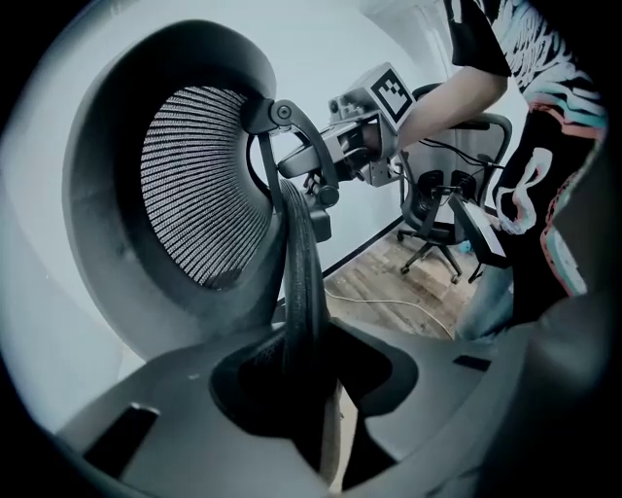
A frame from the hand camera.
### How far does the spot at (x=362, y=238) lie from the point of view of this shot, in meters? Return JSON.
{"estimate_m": 1.277}

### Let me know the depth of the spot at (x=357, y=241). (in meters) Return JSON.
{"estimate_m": 1.271}

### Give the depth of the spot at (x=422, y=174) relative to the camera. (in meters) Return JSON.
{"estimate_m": 0.570}

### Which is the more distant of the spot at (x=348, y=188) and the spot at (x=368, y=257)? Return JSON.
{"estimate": "spot at (x=368, y=257)"}

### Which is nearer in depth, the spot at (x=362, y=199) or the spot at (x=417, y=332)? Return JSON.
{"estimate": "spot at (x=417, y=332)"}

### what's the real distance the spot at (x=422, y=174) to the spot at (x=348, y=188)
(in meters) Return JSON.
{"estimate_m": 0.516}

